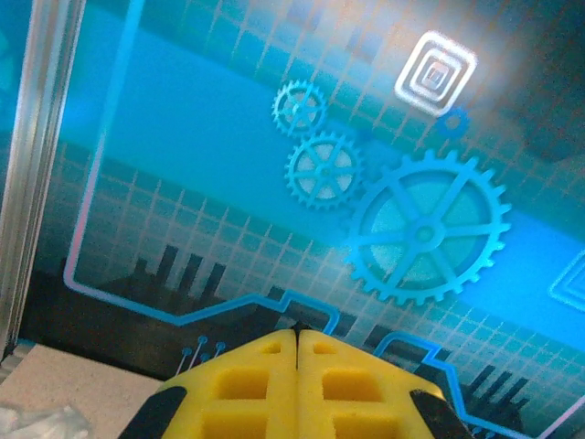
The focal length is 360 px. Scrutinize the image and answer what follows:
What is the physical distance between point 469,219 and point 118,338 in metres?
0.669

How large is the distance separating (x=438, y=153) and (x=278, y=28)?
0.296 m

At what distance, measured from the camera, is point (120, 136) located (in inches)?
20.59

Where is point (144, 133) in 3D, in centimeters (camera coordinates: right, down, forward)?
(-21.8, -12.7, 52.2)

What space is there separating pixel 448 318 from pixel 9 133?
0.765m

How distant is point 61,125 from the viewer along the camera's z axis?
51.4 cm

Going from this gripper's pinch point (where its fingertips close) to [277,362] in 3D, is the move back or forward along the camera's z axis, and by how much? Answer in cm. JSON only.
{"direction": "back", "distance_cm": 2.1}

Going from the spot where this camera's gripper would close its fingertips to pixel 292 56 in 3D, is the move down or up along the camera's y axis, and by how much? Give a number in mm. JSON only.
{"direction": "up", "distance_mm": 257}

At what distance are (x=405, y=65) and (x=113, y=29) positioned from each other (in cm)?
39.7

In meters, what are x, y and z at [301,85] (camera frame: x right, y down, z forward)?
(0.012, -0.188, 0.502)

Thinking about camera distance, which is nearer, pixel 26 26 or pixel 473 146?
pixel 26 26

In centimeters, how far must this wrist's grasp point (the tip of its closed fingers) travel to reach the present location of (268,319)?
59.0

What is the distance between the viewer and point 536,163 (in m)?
0.553

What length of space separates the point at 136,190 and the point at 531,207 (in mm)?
641

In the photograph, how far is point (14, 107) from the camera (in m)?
0.458

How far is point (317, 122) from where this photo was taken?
523 millimetres

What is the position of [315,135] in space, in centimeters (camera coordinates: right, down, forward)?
(3.5, -12.4, 53.1)

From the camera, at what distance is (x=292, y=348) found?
7.8cm

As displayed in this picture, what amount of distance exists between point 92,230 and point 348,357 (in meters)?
0.611

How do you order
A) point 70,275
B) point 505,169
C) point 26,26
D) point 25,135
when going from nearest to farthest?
point 26,26, point 25,135, point 505,169, point 70,275

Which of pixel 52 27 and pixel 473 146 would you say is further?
pixel 473 146

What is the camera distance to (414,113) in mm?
521

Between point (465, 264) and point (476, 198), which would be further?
point (465, 264)

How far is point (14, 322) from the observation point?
2.096ft

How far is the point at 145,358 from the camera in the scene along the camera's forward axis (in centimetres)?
68.9

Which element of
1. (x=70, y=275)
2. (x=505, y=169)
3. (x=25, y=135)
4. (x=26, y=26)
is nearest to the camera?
(x=26, y=26)

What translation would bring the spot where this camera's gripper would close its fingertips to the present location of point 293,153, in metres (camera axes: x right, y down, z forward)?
(0.001, -0.134, 0.448)
